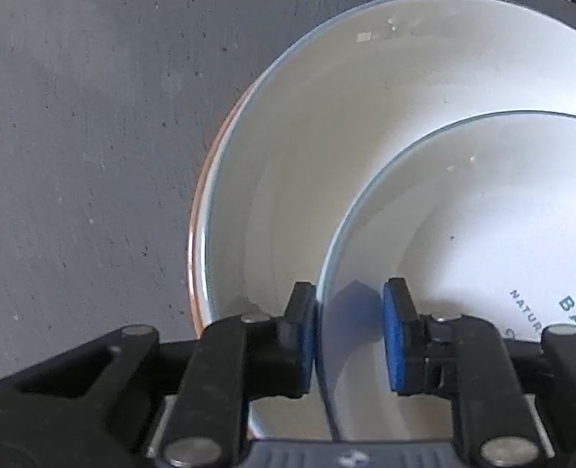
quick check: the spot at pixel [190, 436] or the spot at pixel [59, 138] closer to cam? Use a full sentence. Looking at the spot at pixel [190, 436] and the spot at pixel [59, 138], the camera sits closer to the spot at pixel [190, 436].
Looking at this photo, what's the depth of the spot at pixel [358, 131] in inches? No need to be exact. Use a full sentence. The spot at pixel [358, 131] appears at a camera distance of 7 inches.
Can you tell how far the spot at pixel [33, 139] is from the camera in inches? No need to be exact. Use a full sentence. The distance from the camera to the spot at pixel [33, 139] is 8 inches.
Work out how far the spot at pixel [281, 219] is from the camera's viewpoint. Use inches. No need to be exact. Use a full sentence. The camera is separated from the spot at pixel [281, 219] by 7 inches.
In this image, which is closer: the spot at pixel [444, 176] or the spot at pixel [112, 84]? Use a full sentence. For the spot at pixel [444, 176] versus the spot at pixel [112, 84], closer to the camera is the spot at pixel [444, 176].
